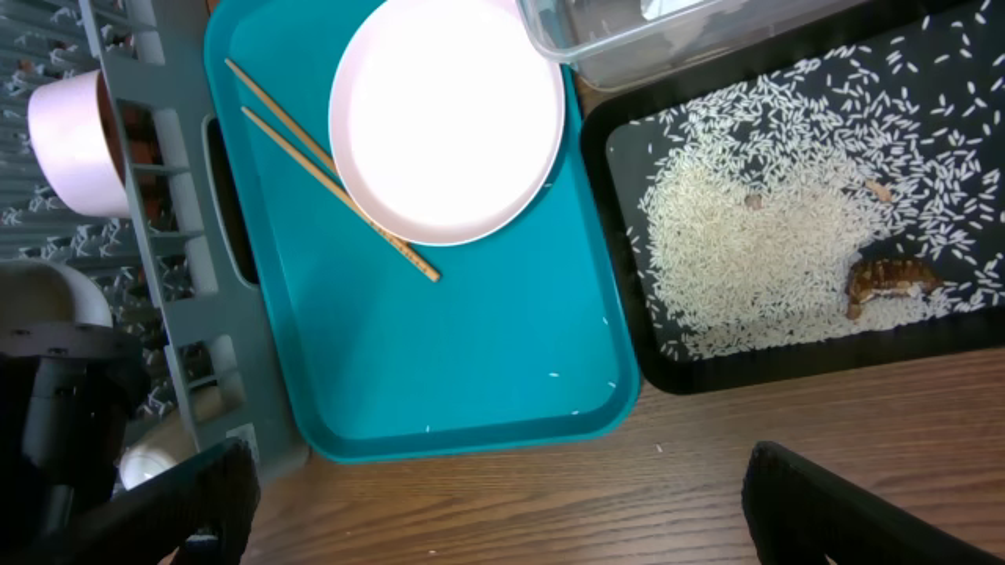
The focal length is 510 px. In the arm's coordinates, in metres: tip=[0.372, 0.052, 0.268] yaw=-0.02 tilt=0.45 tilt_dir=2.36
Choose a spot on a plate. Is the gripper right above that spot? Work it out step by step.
Plate: at (445, 159)
Where the gripper would land: (628, 287)
Gap right in the picture ~ -0.138 m
Gap up in the picture ~ 0.089 m
Picture right, in the arm's axes = (cos(yaw), sin(yaw)) = (cos(-0.02), sin(-0.02)) = (1.000, -0.020)
Picture up, in the arm's axes = (-sin(yaw), cos(yaw)) = (0.020, 1.000)
Move = gap right * picture right + gap up * picture up = -0.138 * (1.000, -0.020) + 0.089 * (0.020, 1.000) = (-0.136, 0.092) m
Goal = tip + move = (0.372, 0.052) + (-0.136, 0.092) = (0.236, 0.144) m
Distance to move = sqrt((-0.136)**2 + 0.092**2) = 0.164 m
Lined up (within 0.02 m)? 0.164 >= 0.02, so no
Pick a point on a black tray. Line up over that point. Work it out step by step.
Black tray: at (964, 331)
Where the gripper would land: (628, 287)
Gap right in the picture ~ 0.181 m
Gap up in the picture ~ -0.015 m
Picture right, in the arm's axes = (cos(yaw), sin(yaw)) = (cos(-0.02), sin(-0.02)) = (1.000, -0.020)
Picture up, in the arm's axes = (-sin(yaw), cos(yaw)) = (0.020, 1.000)
Move = gap right * picture right + gap up * picture up = 0.181 * (1.000, -0.020) + (-0.015) * (0.020, 1.000) = (0.181, -0.019) m
Goal = tip + move = (0.372, 0.052) + (0.181, -0.019) = (0.553, 0.033) m
Distance to move = sqrt(0.181**2 + (-0.019)**2) = 0.182 m
Already lined up (within 0.02 m)? 0.182 >= 0.02, so no
